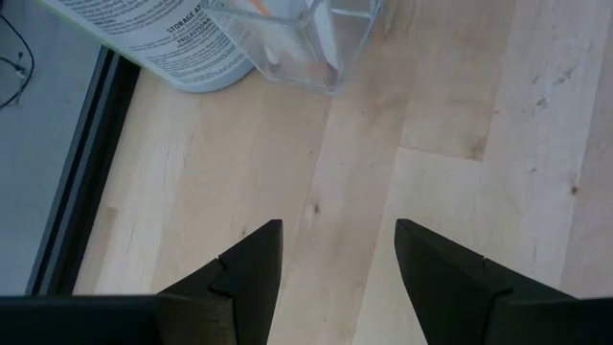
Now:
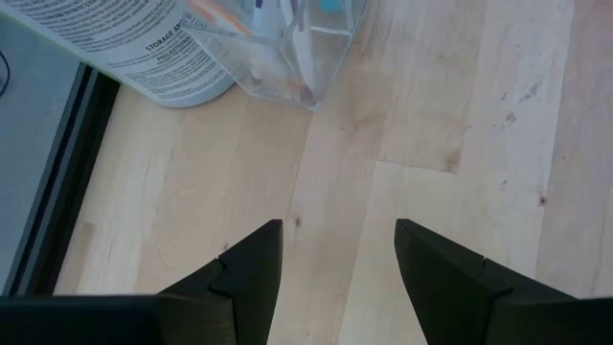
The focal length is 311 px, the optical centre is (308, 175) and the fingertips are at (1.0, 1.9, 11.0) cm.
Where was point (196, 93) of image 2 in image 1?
[216, 77]
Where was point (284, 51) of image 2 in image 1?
[306, 33]
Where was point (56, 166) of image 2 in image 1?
[78, 155]
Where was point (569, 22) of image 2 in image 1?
out of view
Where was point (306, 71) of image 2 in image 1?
[328, 54]
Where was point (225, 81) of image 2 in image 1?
[244, 66]
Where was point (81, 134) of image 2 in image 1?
[103, 120]
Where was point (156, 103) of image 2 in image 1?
[176, 87]
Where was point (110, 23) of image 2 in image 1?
[132, 4]
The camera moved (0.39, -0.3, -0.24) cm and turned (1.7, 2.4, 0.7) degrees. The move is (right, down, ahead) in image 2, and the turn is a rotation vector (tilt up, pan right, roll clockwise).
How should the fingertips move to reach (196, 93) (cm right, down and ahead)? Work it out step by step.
Match in image 1: (216, 77)
Lens distortion: small
With the camera's turn undone = (216, 77) rotated by (-1.7, -2.4, -0.7) degrees = (201, 87)
Shift in y = 87 - 93 = -6 px, too small to triangulate
Estimated depth ≈ 20.5 cm
Right of the camera = (x - centre x) * depth / focal length = (196 - 308) * 20.5 / 311 = -7.4 cm
Down from the camera = (y - centre y) * depth / focal length = (93 - 175) * 20.5 / 311 = -5.4 cm
From the fingertips = (right, down, depth) - fingertips = (-7.4, -5.4, 20.5) - (1.0, 1.9, 11.0) = (-8.4, -7.3, 9.5) cm
Between the fingers? no
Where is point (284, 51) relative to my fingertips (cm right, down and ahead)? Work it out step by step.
Match in image 1: (306, 33)
Lens distortion: small
With the camera's turn undone = (306, 33) rotated by (-1.7, -2.4, -0.7) degrees = (291, 44)
Shift in x = 291 - 284 = 7 px, too small to triangulate
Estimated depth ≈ 15.4 cm
Right of the camera = (x - centre x) * depth / focal length = (284 - 308) * 15.4 / 311 = -1.2 cm
Down from the camera = (y - centre y) * depth / focal length = (51 - 175) * 15.4 / 311 = -6.1 cm
From the fingertips = (right, down, depth) - fingertips = (-1.2, -6.1, 15.4) - (1.0, 1.9, 11.0) = (-2.2, -8.0, 4.4) cm
Between the fingers? no
